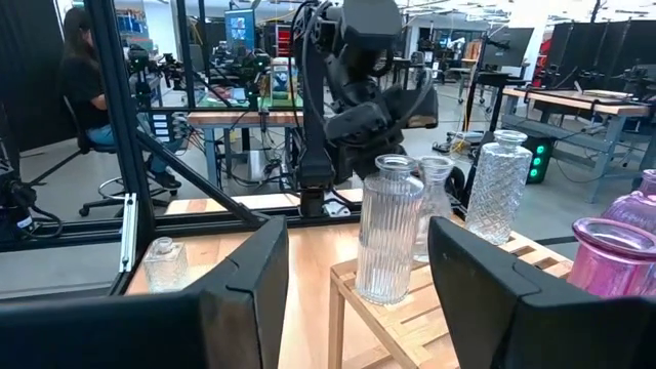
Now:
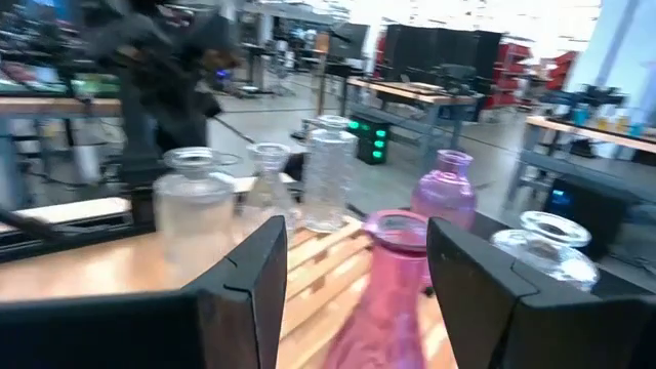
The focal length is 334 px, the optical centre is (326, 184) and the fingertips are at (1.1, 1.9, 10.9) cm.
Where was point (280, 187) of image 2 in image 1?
[443, 197]
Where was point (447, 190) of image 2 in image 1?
[652, 214]
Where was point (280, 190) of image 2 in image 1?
[442, 200]
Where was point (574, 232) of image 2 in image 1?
out of view
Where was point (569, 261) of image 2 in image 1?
out of view
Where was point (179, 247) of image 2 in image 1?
[373, 236]
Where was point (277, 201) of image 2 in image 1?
[438, 210]
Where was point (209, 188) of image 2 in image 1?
[402, 188]
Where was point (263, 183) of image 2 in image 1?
[428, 193]
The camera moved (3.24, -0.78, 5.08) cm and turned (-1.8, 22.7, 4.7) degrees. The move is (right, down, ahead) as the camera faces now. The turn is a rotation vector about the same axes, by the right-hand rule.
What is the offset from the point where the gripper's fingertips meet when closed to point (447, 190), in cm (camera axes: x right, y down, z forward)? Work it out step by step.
Match in image 1: (652, 214)
Lens distortion: small, but the shift is too small to rely on once the turn is undone
Depth by eye ≈ 32.2 cm
Right of the camera = (x − centre x) × depth / focal length = (447 − 326) × 32.2 / 334 = 11.7 cm
Down from the camera = (y − centre y) × depth / focal length = (190 − 184) × 32.2 / 334 = 0.6 cm
Offset = (right, down, depth) − fingertips = (11.7, 0.6, 32.2) − (1.1, 1.9, 10.9) = (10.6, -1.3, 21.3) cm
Between the fingers? no
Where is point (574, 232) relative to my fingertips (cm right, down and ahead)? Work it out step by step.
Match in image 1: out of view, so can't triangulate
Depth by eye ≈ 26.3 cm
Right of the camera ≈ 19.8 cm
Down from the camera ≈ 3.8 cm
Offset = (right, down, depth) − fingertips = (19.8, 3.8, 26.3) − (1.1, 1.9, 10.9) = (18.7, 1.9, 15.4) cm
Between the fingers? no
